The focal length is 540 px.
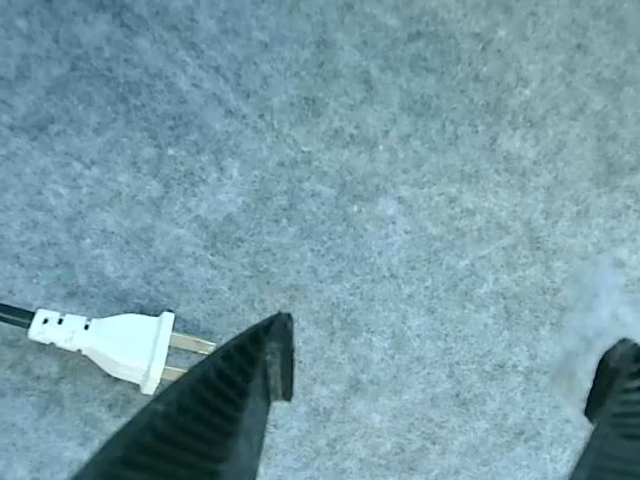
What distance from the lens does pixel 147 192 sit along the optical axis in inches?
6.46

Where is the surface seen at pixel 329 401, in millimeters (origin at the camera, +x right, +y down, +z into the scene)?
(3, 55, 185)

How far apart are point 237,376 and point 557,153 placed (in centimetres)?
13.2

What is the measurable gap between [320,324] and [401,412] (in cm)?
4.5

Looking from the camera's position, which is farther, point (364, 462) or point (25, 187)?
point (364, 462)

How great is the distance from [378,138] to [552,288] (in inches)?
3.24

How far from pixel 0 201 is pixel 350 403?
0.126 meters

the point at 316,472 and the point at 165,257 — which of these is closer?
the point at 165,257

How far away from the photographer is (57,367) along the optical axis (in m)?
0.171

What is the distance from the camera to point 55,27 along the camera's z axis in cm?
15.3

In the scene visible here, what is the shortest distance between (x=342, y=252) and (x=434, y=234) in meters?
0.031

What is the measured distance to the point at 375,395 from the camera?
187mm

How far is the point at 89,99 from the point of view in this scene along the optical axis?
0.158 meters

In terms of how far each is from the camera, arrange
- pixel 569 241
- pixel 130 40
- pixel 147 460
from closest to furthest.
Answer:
pixel 147 460
pixel 130 40
pixel 569 241

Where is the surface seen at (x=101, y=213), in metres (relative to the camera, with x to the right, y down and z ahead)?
(-0.065, -0.008, 0.164)

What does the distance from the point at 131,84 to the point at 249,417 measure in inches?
4.14

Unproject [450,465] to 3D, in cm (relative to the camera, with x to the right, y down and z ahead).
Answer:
(4.8, 8.2, 19.7)

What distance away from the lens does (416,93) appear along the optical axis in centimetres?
16.9

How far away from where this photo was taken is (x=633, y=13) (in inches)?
6.84

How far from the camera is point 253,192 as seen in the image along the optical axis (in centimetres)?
16.8

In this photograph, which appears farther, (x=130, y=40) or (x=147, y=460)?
(x=130, y=40)

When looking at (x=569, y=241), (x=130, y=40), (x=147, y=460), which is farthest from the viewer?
(x=569, y=241)

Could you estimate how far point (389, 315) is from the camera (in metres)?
0.182
